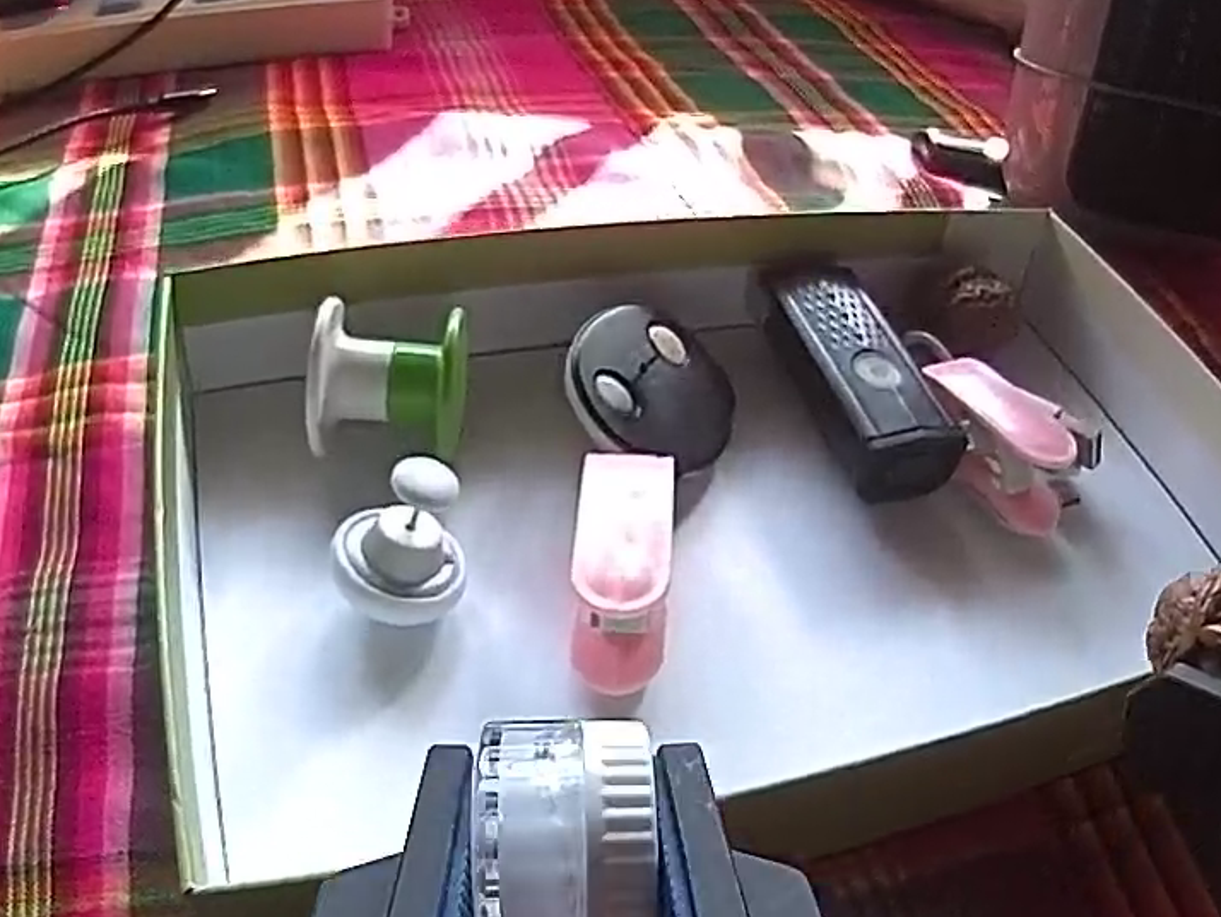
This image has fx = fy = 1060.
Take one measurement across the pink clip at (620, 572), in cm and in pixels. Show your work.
True span ~ 4.7 cm
Edges: (614, 695), (627, 454)
Span in the image = sqrt((627 - 614)**2 + (695 - 454)**2) = 241 px
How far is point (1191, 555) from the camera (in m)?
0.232
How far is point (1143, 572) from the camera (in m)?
0.227
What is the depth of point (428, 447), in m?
0.236
